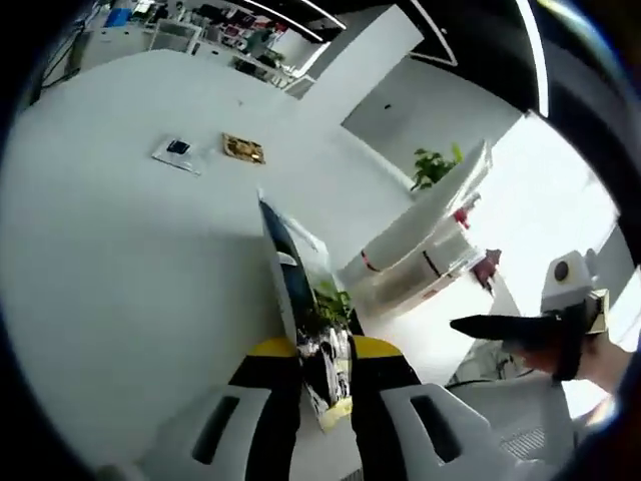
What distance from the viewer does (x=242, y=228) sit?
17.3 cm

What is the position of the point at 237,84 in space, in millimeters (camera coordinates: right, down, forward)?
(-281, -502, 505)

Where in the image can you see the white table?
(120, 281)

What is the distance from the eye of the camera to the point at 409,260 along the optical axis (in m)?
0.179

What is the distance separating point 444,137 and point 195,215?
2983 millimetres

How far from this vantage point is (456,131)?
2104 millimetres

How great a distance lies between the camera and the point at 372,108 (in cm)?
291.5

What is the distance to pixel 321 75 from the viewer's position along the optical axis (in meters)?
2.098

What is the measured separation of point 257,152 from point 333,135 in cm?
53.2

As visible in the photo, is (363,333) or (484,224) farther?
(484,224)

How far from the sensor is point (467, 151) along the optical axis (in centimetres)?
201.7

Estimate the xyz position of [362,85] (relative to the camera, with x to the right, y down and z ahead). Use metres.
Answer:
(0.512, -2.131, 2.329)

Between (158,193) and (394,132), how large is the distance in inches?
128.26

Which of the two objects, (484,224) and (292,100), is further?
(484,224)

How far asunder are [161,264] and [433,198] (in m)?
0.204

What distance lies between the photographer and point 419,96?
8.016 feet

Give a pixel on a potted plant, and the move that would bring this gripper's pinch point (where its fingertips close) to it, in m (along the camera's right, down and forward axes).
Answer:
(436, 165), offset (0.523, -0.399, 0.728)

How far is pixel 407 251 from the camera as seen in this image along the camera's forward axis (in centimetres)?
18.0

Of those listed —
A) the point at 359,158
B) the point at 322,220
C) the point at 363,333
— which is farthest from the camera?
the point at 359,158
